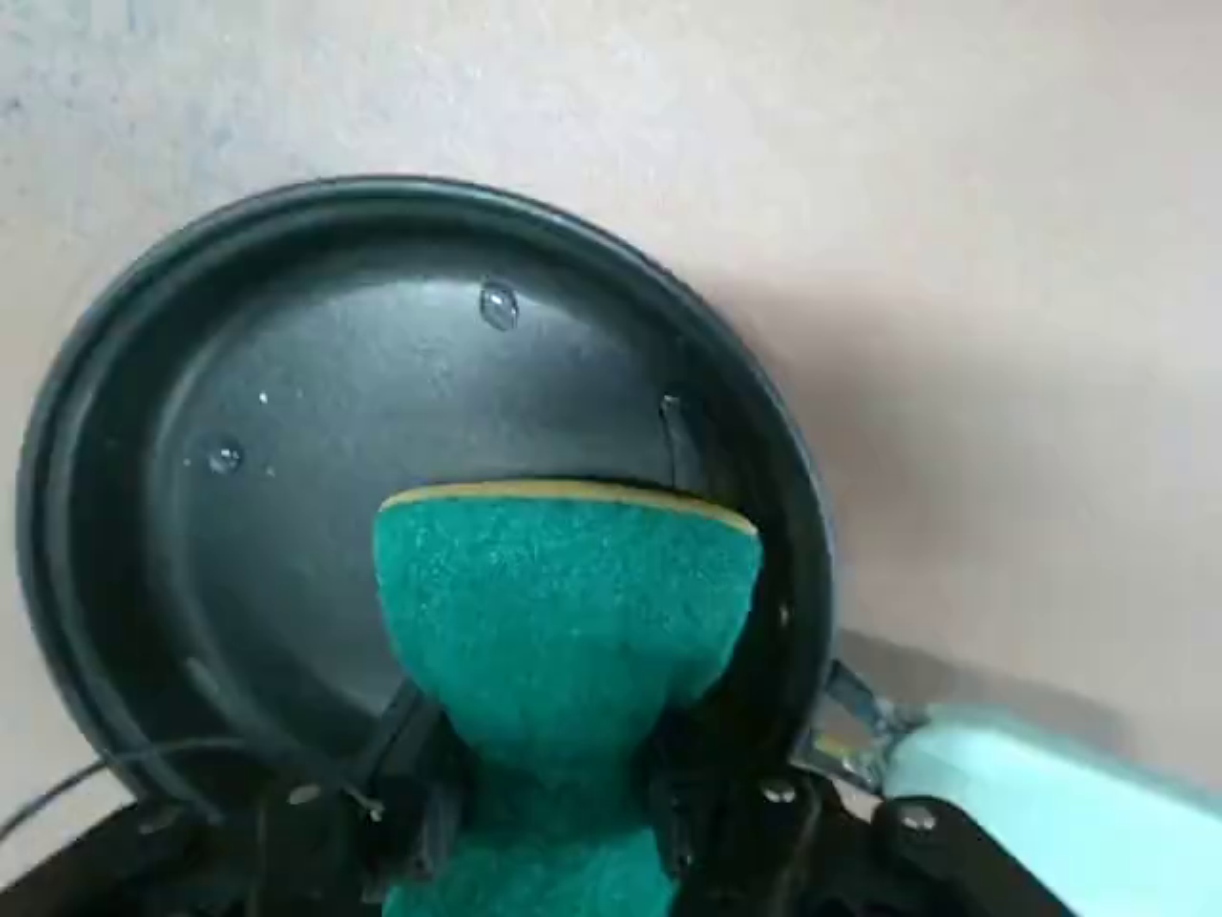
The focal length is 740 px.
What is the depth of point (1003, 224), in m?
0.142
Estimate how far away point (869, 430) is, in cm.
15.6
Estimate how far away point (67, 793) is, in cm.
20.1
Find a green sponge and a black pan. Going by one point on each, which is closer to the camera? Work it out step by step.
Green sponge: pixel (558, 610), depth ≈ 12.1 cm
Black pan: pixel (337, 344), depth ≈ 15.8 cm
Comparison: 12.1 < 15.8
Closer: green sponge
